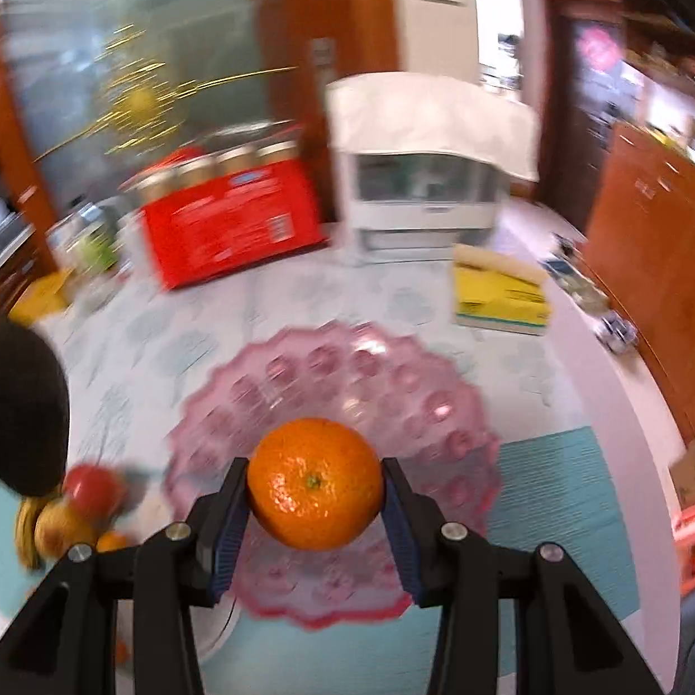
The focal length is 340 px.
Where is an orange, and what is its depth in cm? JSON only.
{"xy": [314, 475], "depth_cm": 9.3}
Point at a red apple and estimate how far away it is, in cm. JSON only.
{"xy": [94, 490], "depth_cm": 26.6}
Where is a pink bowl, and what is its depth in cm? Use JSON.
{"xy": [404, 396], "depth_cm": 32.1}
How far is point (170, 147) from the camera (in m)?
0.52
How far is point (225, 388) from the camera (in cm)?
32.2
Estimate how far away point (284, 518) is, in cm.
9.2
